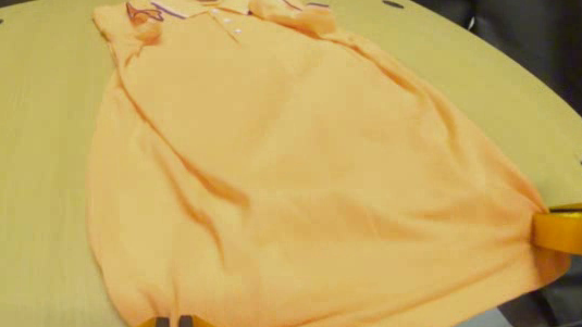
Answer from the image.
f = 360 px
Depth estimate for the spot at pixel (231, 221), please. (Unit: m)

0.198 m.

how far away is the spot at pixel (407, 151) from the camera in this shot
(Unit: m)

0.285 m.

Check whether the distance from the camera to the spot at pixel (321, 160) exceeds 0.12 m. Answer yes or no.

Yes.

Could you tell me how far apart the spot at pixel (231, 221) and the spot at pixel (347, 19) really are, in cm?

50.6 cm.

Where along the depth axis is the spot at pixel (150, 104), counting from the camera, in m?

0.274 m.

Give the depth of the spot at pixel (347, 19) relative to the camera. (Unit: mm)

561 mm.

